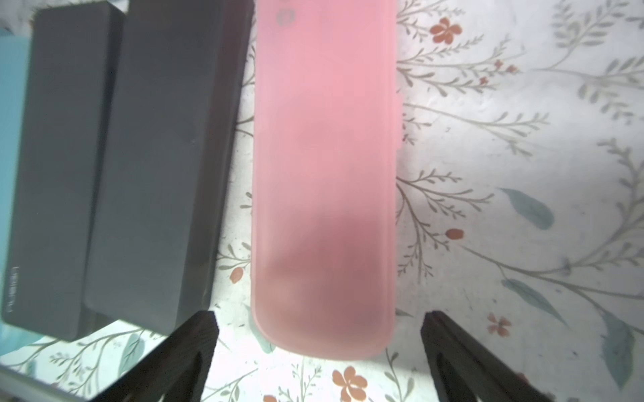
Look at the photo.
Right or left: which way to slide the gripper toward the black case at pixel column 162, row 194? Left, that's it.
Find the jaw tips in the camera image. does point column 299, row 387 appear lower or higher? Point column 299, row 387 is lower in the camera image.
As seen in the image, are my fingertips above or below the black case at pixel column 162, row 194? In the image, the fingertips are below the black case at pixel column 162, row 194.
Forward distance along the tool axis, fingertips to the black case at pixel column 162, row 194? About 5.1 centimetres.
